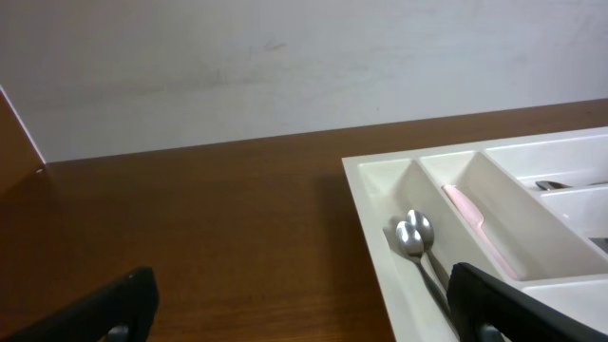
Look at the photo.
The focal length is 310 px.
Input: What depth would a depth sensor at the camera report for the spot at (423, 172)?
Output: 36.9 cm.
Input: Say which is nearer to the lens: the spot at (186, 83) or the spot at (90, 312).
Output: The spot at (90, 312).
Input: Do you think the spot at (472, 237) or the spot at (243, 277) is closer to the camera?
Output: The spot at (472, 237).
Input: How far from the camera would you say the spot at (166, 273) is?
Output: 33.6 cm.
